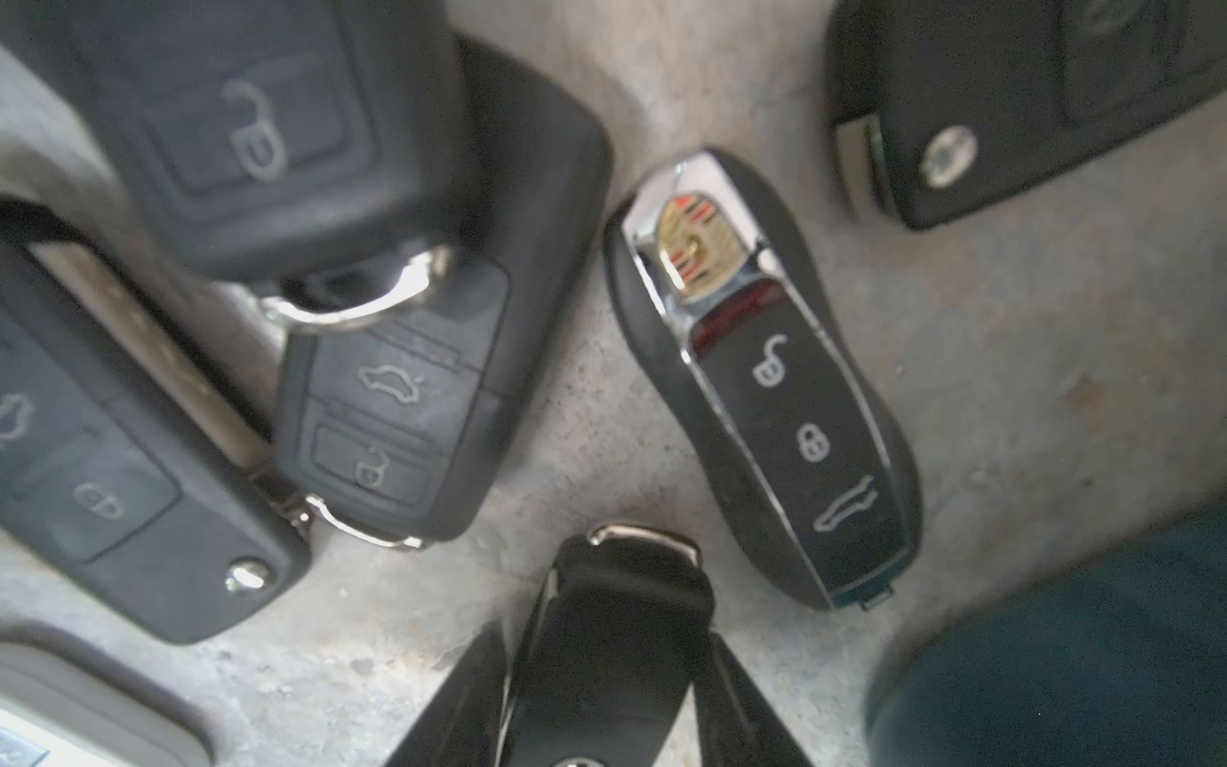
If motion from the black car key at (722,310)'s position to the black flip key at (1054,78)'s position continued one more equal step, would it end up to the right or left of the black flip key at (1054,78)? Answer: right
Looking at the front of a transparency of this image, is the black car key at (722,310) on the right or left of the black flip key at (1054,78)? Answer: left
